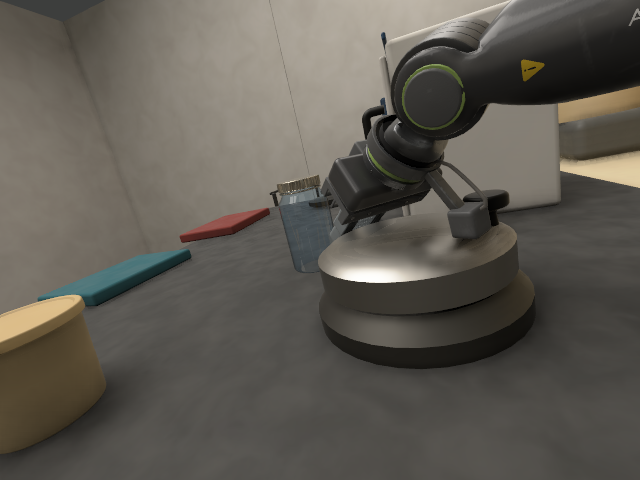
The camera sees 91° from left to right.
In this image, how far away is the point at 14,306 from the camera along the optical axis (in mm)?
3519

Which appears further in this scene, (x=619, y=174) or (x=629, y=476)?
(x=619, y=174)

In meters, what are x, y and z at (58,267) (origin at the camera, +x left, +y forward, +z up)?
(3.336, 3.996, -0.351)

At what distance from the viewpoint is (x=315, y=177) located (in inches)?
17.84

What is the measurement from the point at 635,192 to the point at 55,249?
17.127ft

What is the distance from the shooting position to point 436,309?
0.737 feet

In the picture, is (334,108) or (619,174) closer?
(619,174)

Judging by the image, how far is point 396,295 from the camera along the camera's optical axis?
0.229 meters

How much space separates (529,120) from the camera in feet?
1.612

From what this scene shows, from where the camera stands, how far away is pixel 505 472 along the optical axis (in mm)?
151

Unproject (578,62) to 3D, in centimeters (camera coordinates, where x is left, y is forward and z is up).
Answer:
(-13.3, 16.1, 9.1)

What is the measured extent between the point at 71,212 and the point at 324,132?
11.725 feet

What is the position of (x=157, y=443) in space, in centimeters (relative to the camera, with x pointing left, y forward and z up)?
(11.3, 21.8, -14.1)

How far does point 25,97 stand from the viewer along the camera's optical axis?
154.04 inches

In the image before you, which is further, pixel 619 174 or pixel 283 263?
pixel 619 174

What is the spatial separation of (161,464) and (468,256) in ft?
0.813

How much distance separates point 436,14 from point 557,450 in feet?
13.884

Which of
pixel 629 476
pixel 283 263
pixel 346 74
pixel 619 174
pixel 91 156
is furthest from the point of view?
pixel 91 156

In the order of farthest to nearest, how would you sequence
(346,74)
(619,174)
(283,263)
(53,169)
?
1. (53,169)
2. (346,74)
3. (619,174)
4. (283,263)

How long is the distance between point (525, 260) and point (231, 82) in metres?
4.548

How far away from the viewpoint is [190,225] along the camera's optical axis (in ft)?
16.364

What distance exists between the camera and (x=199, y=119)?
14.464 feet

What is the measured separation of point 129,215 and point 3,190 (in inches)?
63.31
